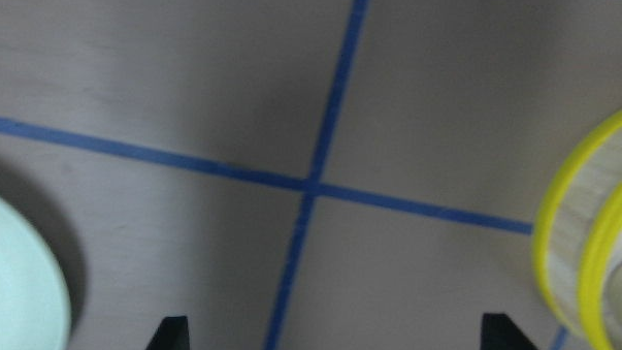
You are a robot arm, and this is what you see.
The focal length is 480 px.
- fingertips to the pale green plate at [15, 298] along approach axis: 19 centimetres
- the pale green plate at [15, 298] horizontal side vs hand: Left
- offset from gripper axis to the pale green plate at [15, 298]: Left by 22 centimetres, down by 7 centimetres
